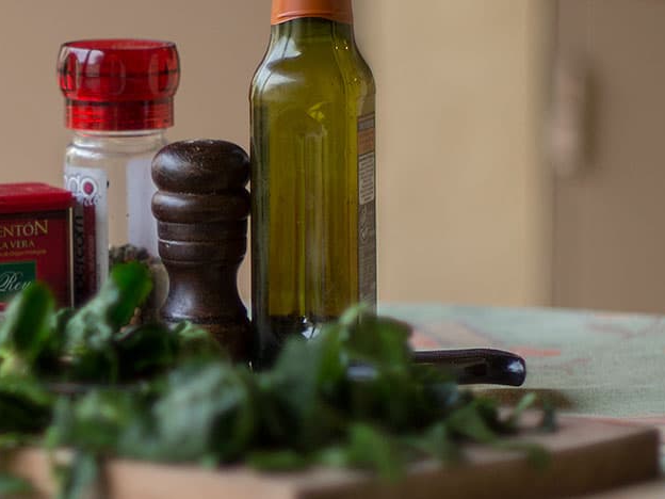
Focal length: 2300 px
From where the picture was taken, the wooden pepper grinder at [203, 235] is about 104.0 cm away.
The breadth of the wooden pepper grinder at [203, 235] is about 4.1 cm.
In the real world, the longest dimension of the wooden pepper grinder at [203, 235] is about 10.0 cm.
